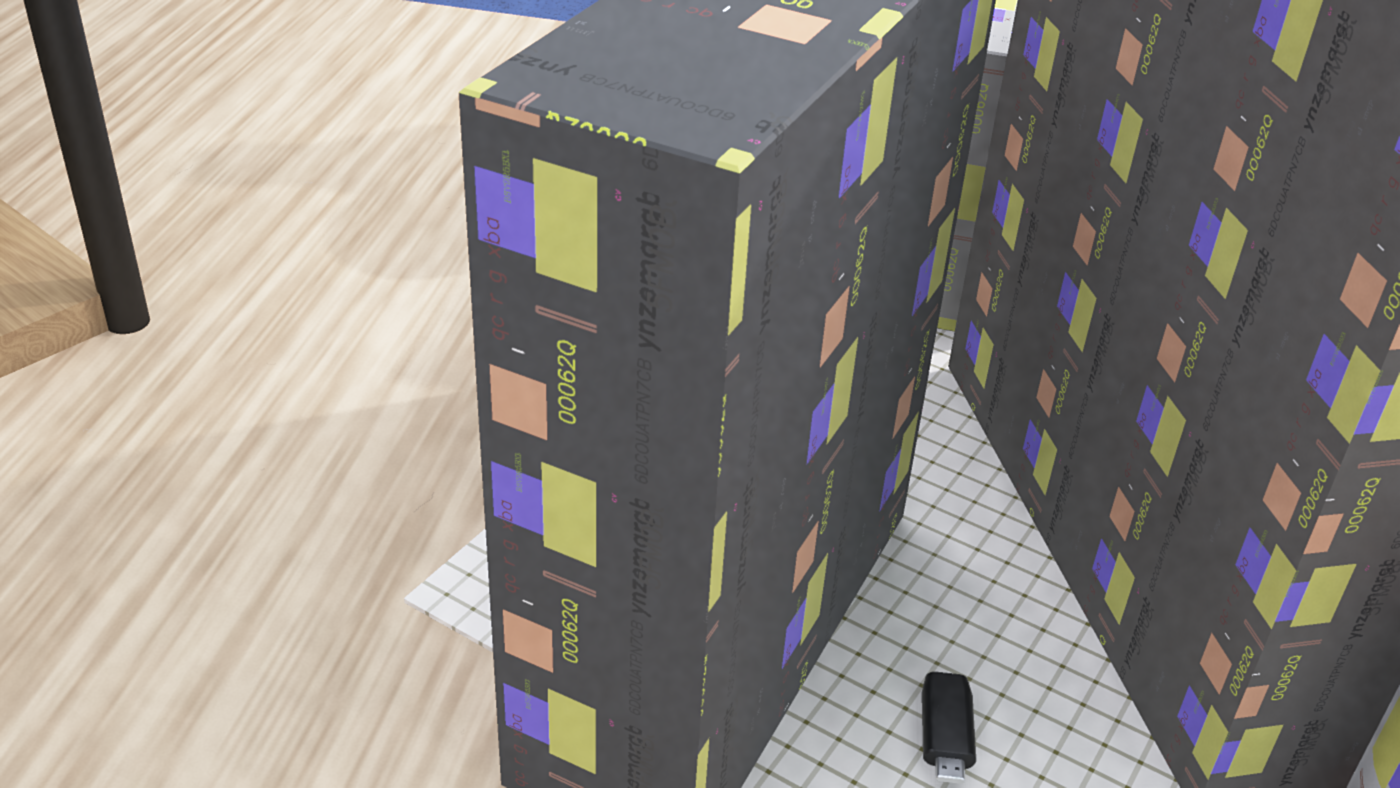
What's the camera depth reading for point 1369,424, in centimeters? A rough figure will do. 32 centimeters
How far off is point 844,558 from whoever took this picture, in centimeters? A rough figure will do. 43 centimeters
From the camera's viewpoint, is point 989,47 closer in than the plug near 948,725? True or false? false
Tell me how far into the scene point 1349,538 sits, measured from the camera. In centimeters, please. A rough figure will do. 34 centimeters
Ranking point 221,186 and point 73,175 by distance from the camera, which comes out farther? point 221,186
